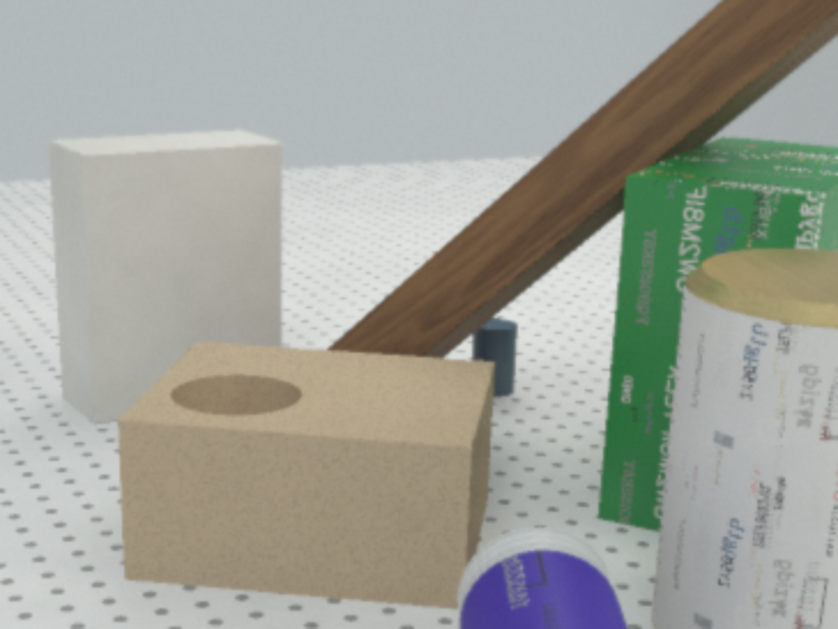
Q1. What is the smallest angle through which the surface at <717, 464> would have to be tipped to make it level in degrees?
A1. 90

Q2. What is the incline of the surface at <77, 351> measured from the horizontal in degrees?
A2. 90

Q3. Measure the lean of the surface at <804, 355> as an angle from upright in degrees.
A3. 0

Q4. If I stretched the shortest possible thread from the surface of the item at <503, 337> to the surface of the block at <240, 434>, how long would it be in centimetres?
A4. 12

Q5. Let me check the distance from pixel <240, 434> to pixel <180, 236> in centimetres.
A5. 18

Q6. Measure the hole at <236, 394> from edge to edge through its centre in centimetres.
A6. 4

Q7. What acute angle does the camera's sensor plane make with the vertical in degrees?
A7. 15

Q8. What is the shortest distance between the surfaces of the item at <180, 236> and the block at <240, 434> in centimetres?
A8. 7

